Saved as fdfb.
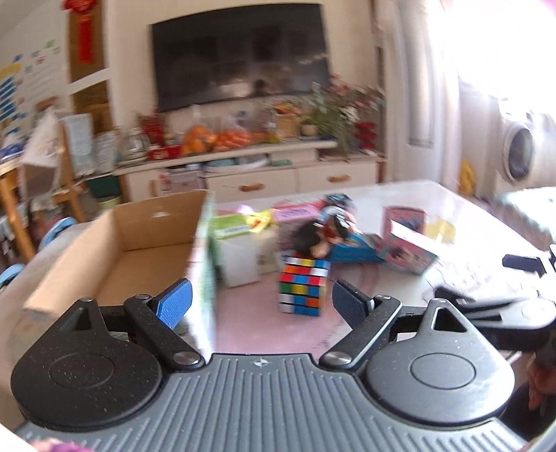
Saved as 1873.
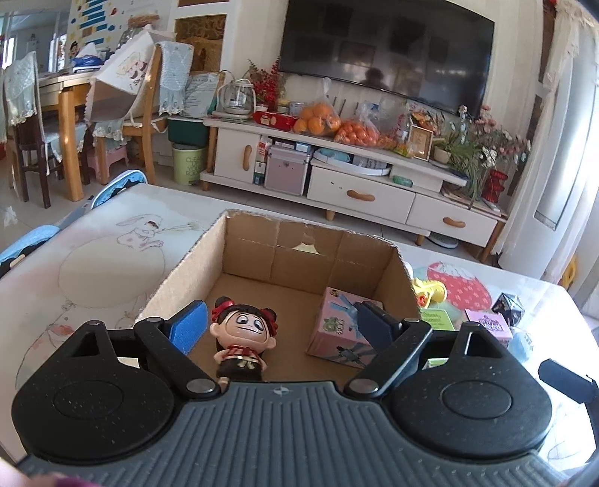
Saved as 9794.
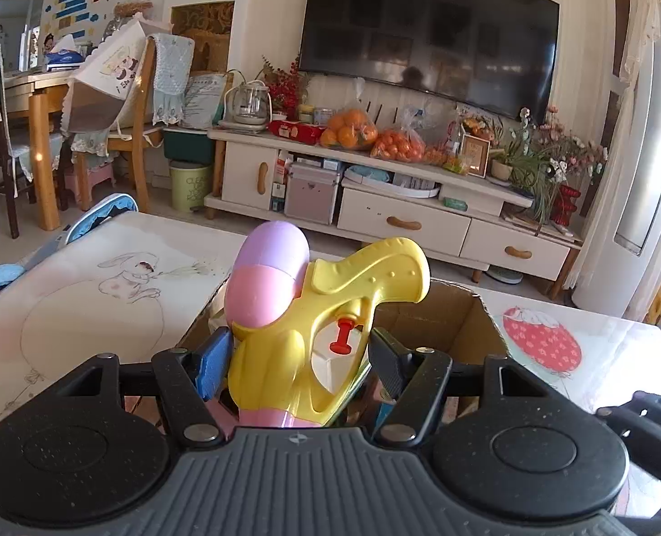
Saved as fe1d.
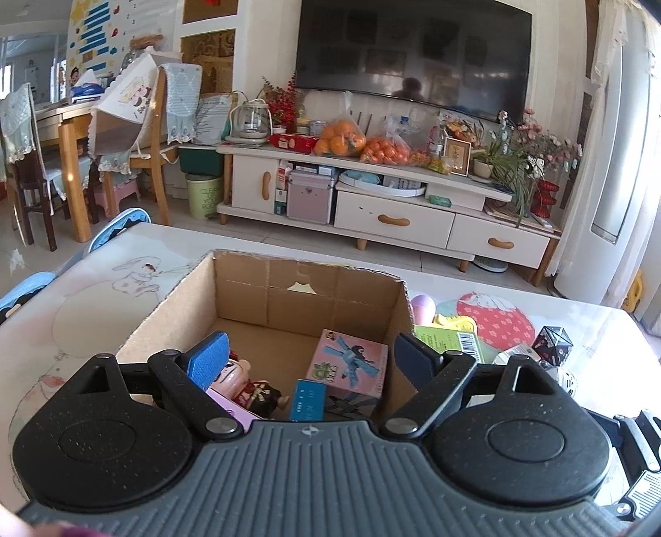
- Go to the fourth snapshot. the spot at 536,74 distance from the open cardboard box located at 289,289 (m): 2.1
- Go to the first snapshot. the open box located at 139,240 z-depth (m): 0.4
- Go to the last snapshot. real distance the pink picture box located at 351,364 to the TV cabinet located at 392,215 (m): 1.4
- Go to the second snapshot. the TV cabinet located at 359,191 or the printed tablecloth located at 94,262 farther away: TV cabinet
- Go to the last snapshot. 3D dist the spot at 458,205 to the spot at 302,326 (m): 1.5
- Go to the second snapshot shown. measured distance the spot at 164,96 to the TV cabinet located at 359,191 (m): 1.1
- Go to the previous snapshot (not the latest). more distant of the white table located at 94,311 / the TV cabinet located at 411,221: TV cabinet
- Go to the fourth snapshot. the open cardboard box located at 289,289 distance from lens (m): 0.3
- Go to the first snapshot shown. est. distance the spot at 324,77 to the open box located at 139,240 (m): 1.6
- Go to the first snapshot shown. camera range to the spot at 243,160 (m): 1.5
